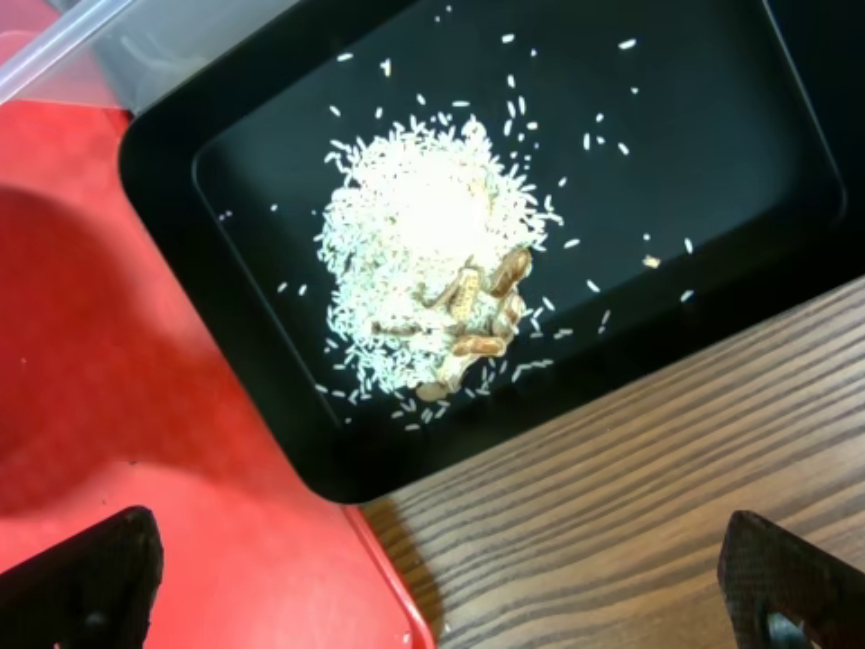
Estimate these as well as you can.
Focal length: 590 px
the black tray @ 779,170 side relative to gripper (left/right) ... Right
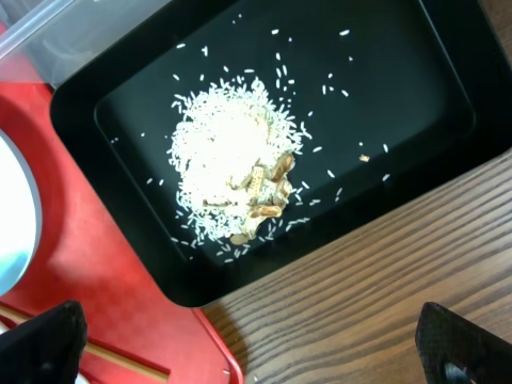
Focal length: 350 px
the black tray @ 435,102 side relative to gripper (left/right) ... Right
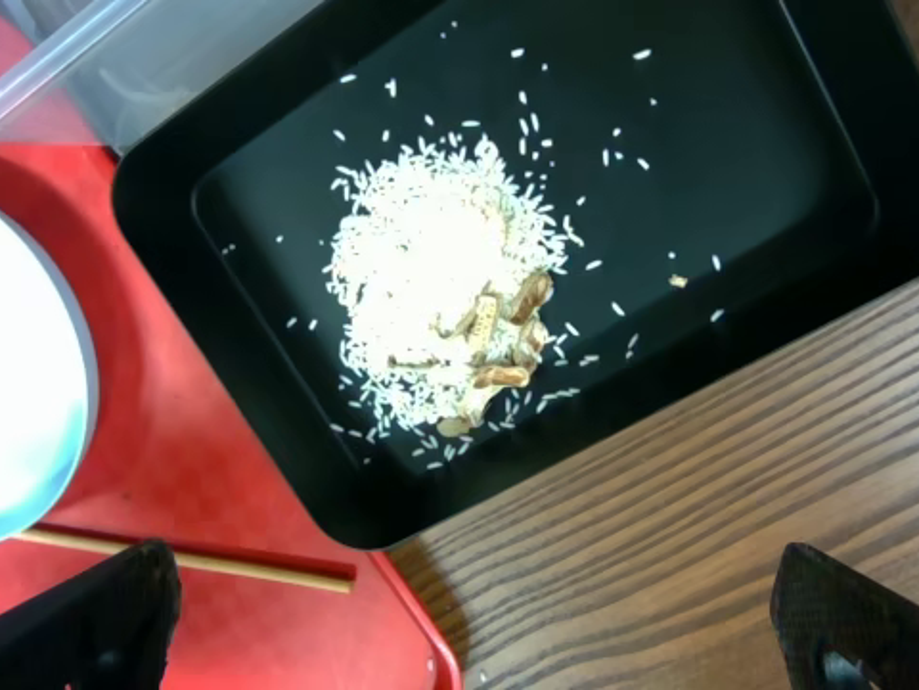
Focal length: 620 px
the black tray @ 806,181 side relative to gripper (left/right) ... Right
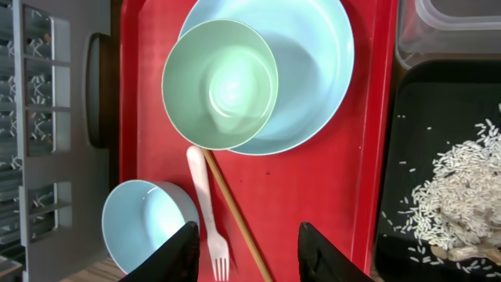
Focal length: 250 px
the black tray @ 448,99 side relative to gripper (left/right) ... Right
